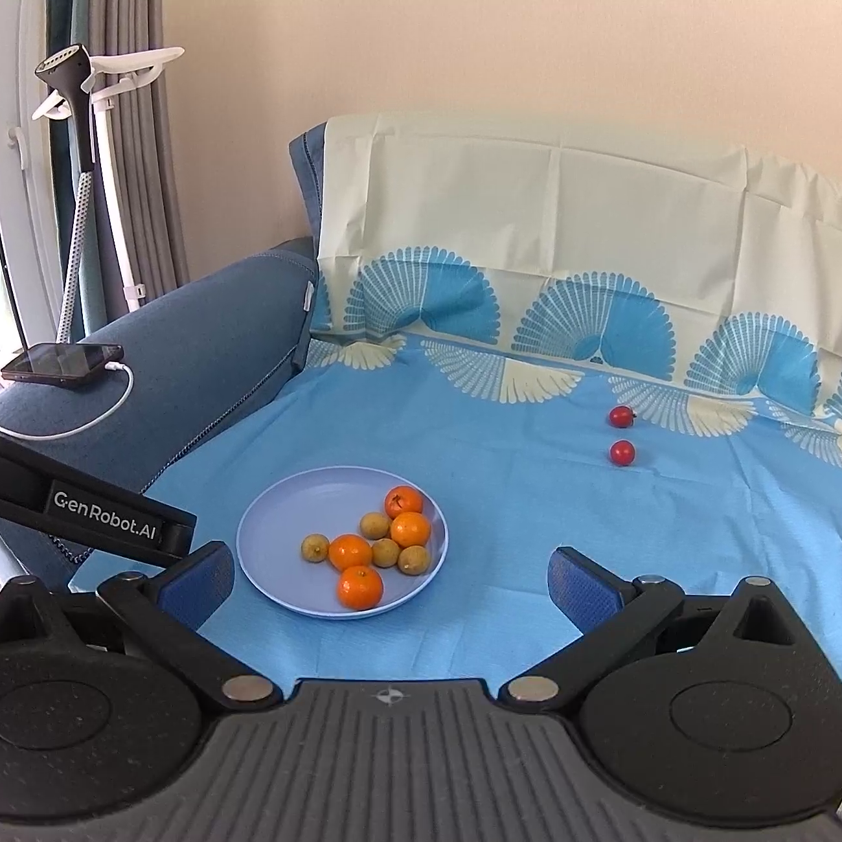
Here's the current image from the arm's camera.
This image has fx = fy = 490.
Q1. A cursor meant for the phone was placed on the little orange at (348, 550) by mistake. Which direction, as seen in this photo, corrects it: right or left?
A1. Left.

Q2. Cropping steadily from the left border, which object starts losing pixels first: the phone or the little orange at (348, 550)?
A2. The phone.

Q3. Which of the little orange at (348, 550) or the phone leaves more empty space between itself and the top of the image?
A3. The little orange.

